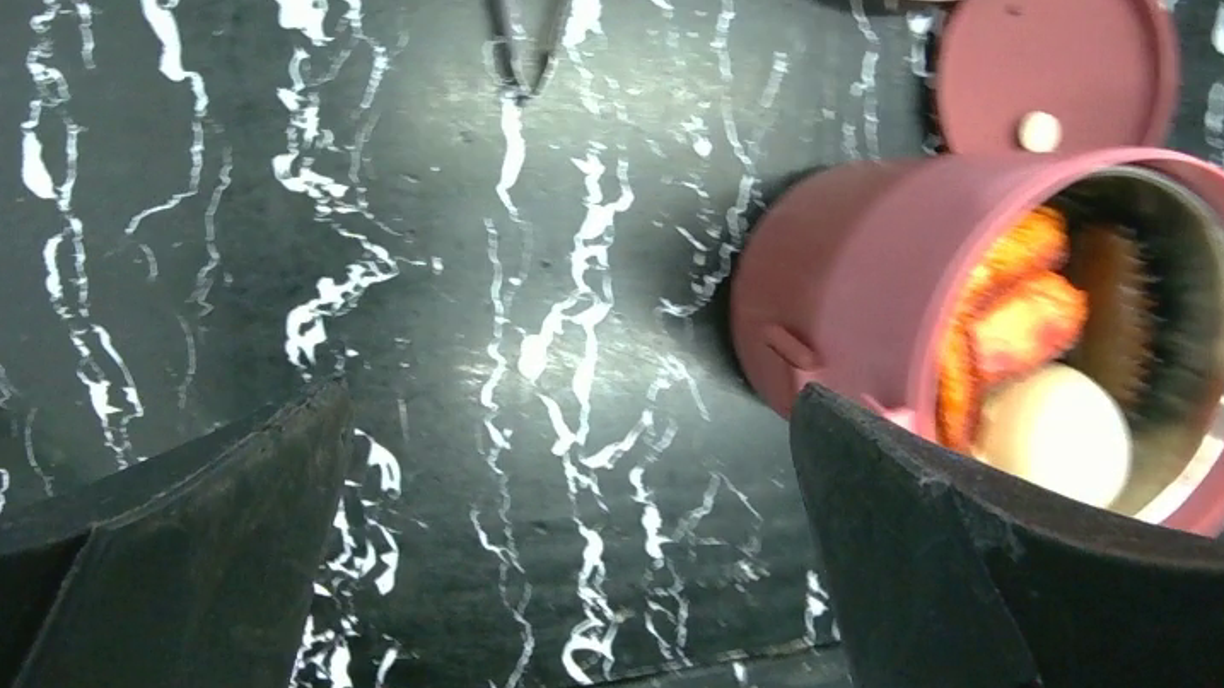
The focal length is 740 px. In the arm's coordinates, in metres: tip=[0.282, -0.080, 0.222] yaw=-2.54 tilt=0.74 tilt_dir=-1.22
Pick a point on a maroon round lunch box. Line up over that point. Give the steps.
Maroon round lunch box: pixel (880, 297)
Where the gripper would land: (476, 272)
Offset right in the picture ≈ 0.122 m
Offset up in the picture ≈ 0.005 m (as if seen from straight overhead; perspective puts the point's pixel below the landing spot)
Picture right, in the arm's axes = (cos(yaw), sin(yaw)) = (cos(-2.54), sin(-2.54)) = (-0.824, -0.566)
Picture up, in the arm's axes = (-sin(yaw), cos(yaw)) = (0.566, -0.824)
Move = offset right * picture right + offset up * picture up = 0.122 * (-0.824, -0.566) + 0.005 * (0.566, -0.824) = (-0.098, -0.073) m
New position = tip + move = (0.282, -0.080) + (-0.098, -0.073) = (0.184, -0.153) m
Distance to move = sqrt((-0.098)^2 + (-0.073)^2) = 0.122 m
Lined up to begin with (within 0.02 m)? 0.122 >= 0.02, so no
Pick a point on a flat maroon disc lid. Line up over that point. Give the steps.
Flat maroon disc lid: pixel (1057, 67)
Where the gripper would land: (476, 272)
Offset right in the picture ≈ 0.311 m
Offset up in the picture ≈ 0.105 m
Picture right, in the arm's axes = (cos(yaw), sin(yaw)) = (cos(-2.54), sin(-2.54)) = (-0.824, -0.566)
Picture up, in the arm's axes = (-sin(yaw), cos(yaw)) = (0.566, -0.824)
Move = offset right * picture right + offset up * picture up = 0.311 * (-0.824, -0.566) + 0.105 * (0.566, -0.824) = (-0.197, -0.263) m
New position = tip + move = (0.282, -0.080) + (-0.197, -0.263) = (0.085, -0.343) m
Distance to move = sqrt((-0.197)^2 + (-0.263)^2) = 0.329 m
Lined up to begin with (within 0.02 m)? 0.329 >= 0.02, so no
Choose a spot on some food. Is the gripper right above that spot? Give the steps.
Food: pixel (1049, 373)
Where the gripper would land: (476, 272)
Offset right in the picture ≈ 0.204 m
Offset up in the picture ≈ -0.028 m
Picture right, in the arm's axes = (cos(yaw), sin(yaw)) = (cos(-2.54), sin(-2.54)) = (-0.824, -0.566)
Picture up, in the arm's axes = (-sin(yaw), cos(yaw)) = (0.566, -0.824)
Move = offset right * picture right + offset up * picture up = 0.204 * (-0.824, -0.566) + (-0.028) * (0.566, -0.824) = (-0.184, -0.092) m
New position = tip + move = (0.282, -0.080) + (-0.184, -0.092) = (0.098, -0.172) m
Distance to move = sqrt((-0.184)^2 + (-0.092)^2) = 0.206 m
Lined up (within 0.02 m)? 0.206 >= 0.02, so no
